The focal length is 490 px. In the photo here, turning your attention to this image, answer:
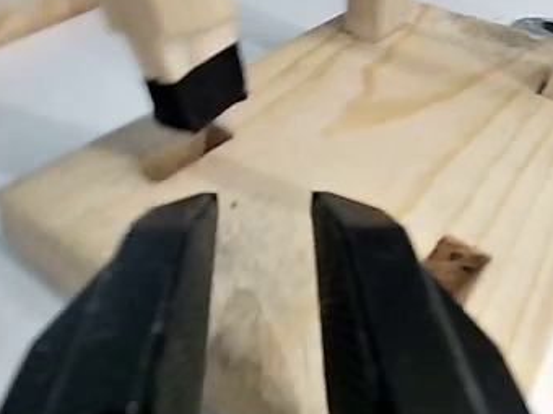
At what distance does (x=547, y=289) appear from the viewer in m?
0.137

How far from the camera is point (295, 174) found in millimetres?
152

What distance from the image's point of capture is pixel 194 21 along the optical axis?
4.22 inches

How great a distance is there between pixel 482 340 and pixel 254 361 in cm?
5.5

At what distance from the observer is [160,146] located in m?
0.158

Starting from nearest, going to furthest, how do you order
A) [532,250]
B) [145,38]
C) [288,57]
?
[145,38] < [532,250] < [288,57]

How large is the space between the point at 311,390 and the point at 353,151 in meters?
0.084

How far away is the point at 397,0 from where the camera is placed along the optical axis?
228 millimetres

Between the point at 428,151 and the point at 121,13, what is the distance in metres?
0.108

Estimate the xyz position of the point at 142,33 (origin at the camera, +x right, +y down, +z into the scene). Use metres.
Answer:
(-0.030, -0.038, 0.106)

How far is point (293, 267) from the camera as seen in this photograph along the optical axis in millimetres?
131

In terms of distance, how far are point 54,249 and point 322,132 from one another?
9.3 centimetres

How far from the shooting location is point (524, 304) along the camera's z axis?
132 mm

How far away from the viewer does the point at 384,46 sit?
22.5cm

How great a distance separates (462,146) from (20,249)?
0.479 feet

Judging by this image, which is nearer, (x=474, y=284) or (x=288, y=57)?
(x=474, y=284)

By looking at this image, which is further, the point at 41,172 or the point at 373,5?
the point at 373,5

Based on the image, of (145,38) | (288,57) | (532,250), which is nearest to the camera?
(145,38)

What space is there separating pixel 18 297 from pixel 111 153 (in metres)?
0.052

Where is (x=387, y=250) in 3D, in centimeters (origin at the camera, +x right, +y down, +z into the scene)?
(1.6, 0.6, 7.2)

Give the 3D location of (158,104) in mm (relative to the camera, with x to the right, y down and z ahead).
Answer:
(-29, -25, 119)

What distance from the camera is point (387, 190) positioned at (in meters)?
0.151
